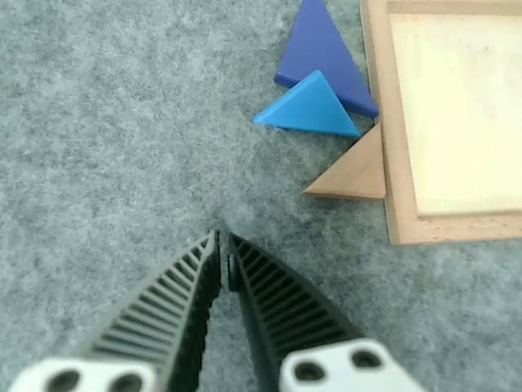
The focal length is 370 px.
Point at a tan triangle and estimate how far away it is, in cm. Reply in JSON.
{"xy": [355, 171], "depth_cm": 15.3}
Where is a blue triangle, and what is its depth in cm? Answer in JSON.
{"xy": [310, 106], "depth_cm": 15.3}
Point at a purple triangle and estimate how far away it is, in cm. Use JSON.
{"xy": [322, 50], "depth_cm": 16.3}
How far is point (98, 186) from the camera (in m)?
0.145
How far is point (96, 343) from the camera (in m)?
0.084
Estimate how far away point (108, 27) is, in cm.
15.9
